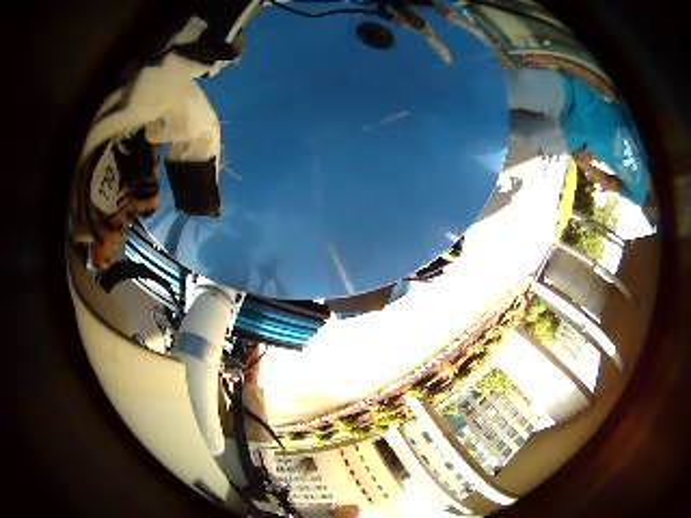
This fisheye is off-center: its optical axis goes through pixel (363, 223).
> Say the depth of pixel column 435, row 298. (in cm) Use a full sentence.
Relative to the camera, pixel column 435, row 298 sits at a depth of 218.5 cm.
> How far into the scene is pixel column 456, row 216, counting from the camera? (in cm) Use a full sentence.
In camera coordinates, pixel column 456, row 216 has a depth of 39.0 cm.
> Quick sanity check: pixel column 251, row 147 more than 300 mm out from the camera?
no
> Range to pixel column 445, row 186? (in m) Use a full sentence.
Along the camera's viewing axis, pixel column 445, row 186 is 0.336 m out.
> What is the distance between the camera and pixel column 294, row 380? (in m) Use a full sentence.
The camera sees pixel column 294, row 380 at a depth of 1.689 m.
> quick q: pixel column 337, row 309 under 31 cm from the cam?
no
